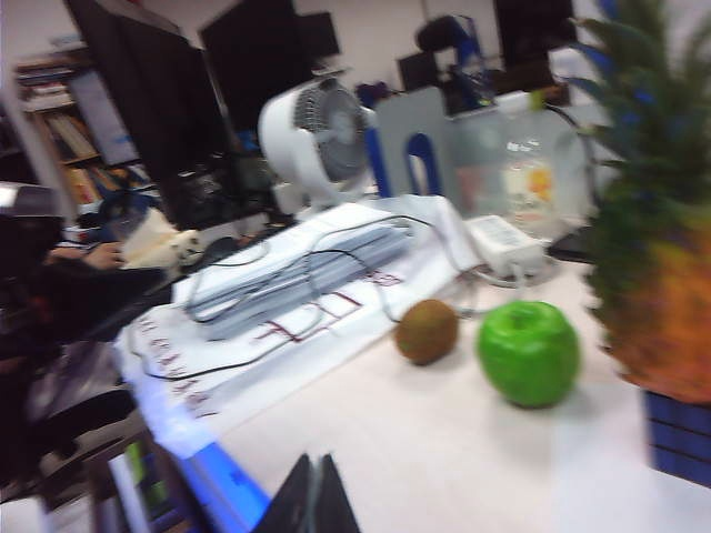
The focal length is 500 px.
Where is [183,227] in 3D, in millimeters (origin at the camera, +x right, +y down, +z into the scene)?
(-424, -90, 1205)

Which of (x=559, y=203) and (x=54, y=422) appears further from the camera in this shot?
(x=54, y=422)

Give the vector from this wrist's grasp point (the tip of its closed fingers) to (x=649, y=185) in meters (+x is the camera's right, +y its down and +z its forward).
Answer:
(0.149, -0.076, 0.152)

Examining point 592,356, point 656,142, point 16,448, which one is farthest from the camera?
point 16,448

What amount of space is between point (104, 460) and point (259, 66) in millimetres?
1108

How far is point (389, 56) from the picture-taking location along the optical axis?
4.670m

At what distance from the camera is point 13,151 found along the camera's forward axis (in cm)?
317.2

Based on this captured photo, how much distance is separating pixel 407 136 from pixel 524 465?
1.989 ft

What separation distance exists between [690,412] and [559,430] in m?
0.104

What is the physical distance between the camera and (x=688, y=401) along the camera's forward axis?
270 millimetres

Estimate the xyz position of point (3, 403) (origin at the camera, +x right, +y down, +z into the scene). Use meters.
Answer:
(-0.887, 0.344, 1.251)

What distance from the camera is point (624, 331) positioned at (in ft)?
0.888

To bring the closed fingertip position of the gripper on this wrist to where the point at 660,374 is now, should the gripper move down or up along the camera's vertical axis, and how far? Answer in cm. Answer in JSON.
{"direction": "down", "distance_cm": 2.1}

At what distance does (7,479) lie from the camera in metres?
1.302

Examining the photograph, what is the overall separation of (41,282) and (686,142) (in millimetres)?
415

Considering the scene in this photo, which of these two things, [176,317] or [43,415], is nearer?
[176,317]

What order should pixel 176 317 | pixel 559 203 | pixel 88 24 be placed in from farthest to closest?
1. pixel 88 24
2. pixel 559 203
3. pixel 176 317

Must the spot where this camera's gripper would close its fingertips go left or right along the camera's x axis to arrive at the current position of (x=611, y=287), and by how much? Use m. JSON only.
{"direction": "right", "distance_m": 0.141}

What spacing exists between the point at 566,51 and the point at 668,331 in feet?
3.299

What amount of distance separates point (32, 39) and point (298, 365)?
3.636 meters

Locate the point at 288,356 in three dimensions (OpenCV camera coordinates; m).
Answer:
(-0.081, 0.102, 0.557)

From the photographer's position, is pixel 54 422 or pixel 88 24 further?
pixel 54 422

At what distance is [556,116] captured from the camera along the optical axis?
0.720m

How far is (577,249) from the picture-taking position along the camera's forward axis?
0.647 m

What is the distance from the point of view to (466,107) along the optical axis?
101.5 cm

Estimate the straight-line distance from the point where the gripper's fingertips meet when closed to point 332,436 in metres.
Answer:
0.351

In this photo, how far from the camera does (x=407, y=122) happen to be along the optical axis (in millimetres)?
833
